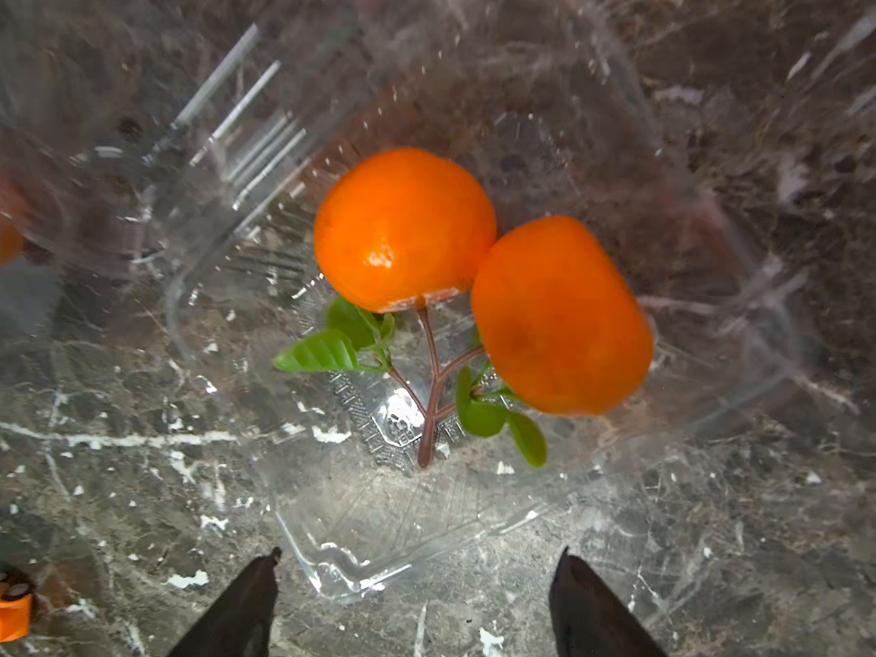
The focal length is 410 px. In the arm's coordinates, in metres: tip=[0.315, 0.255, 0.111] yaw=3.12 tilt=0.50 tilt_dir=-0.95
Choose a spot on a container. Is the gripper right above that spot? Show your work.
Container: pixel (468, 61)
Where the gripper would land: (480, 445)
Error right in the image ≈ -0.006 m
Error up in the image ≈ 0.152 m
Image right, in the arm's axes = (cos(yaw), sin(yaw)) = (cos(3.12), sin(3.12)) = (-1.000, 0.022)
Image up, in the arm's axes = (-sin(yaw), cos(yaw)) = (-0.022, -1.000)
Move = error right × image right + error up × image up = -0.006 × (-1.000, 0.022) + 0.152 × (-0.022, -1.000) = (0.003, -0.152) m
Goal = tip + move = (0.315, 0.255) + (0.003, -0.152) = (0.318, 0.103) m
Length of the move = √(0.003² + (-0.152)²) = 0.152 m
Lined up (within 0.02 m)? 0.152 ≥ 0.02, so no
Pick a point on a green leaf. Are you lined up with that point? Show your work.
Green leaf: pixel (530, 439)
Where the gripper would land: (480, 445)
Error right in the image ≈ 0.024 m
Error up in the image ≈ 0.016 m
Image right, in the arm's axes = (cos(yaw), sin(yaw)) = (cos(3.12), sin(3.12)) = (-1.000, 0.022)
Image up, in the arm's axes = (-sin(yaw), cos(yaw)) = (-0.022, -1.000)
Move = error right × image right + error up × image up = 0.024 × (-1.000, 0.022) + 0.016 × (-0.022, -1.000) = (-0.024, -0.015) m
Goal = tip + move = (0.315, 0.255) + (-0.024, -0.015) = (0.291, 0.240) m
Length of the move = √((-0.024)² + (-0.015)²) = 0.028 m
Lined up (within 0.02 m)? 0.028 ≥ 0.02, so no
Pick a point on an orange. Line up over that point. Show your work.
Orange: pixel (559, 316)
Where the gripper would land: (480, 445)
Error right in the image ≈ 0.031 m
Error up in the image ≈ 0.056 m
Image right, in the arm's axes = (cos(yaw), sin(yaw)) = (cos(3.12), sin(3.12)) = (-1.000, 0.022)
Image up, in the arm's axes = (-sin(yaw), cos(yaw)) = (-0.022, -1.000)
Move = error right × image right + error up × image up = 0.031 × (-1.000, 0.022) + 0.056 × (-0.022, -1.000) = (-0.032, -0.055) m
Goal = tip + move = (0.315, 0.255) + (-0.032, -0.055) = (0.283, 0.200) m
Length of the move = √((-0.032)² + (-0.055)²) = 0.064 m
Lined up to begin with (within 0.02 m)? 0.064 ≥ 0.02, so no
